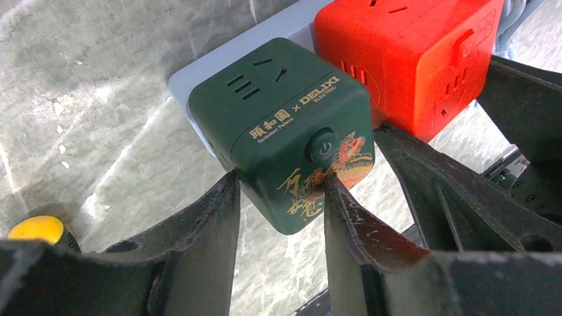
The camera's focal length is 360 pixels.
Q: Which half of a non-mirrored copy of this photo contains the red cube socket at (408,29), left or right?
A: right
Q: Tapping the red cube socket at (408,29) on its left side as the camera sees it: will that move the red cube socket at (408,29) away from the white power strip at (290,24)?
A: yes
